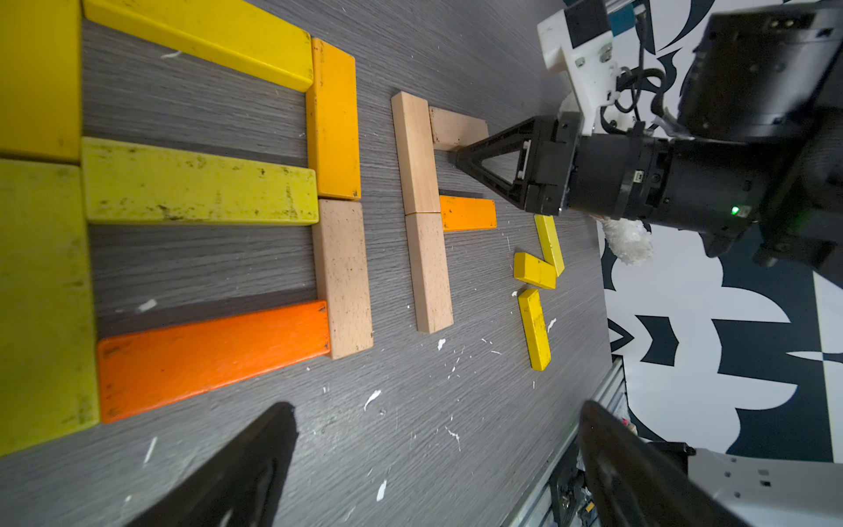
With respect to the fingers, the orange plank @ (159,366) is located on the left.
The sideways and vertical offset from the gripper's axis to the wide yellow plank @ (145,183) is 11.6 cm to the left and 5.8 cm up.
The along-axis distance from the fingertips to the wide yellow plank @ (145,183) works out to 5.7 cm.
